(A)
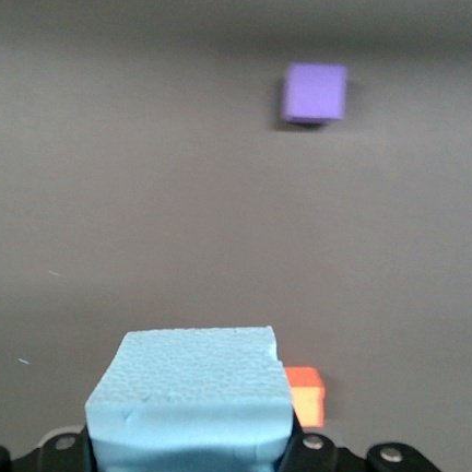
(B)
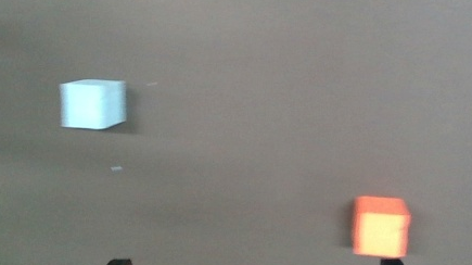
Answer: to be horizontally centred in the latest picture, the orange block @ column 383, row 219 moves left.
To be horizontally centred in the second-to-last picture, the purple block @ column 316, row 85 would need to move left.
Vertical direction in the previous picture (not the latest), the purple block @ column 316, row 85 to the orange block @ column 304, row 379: down.
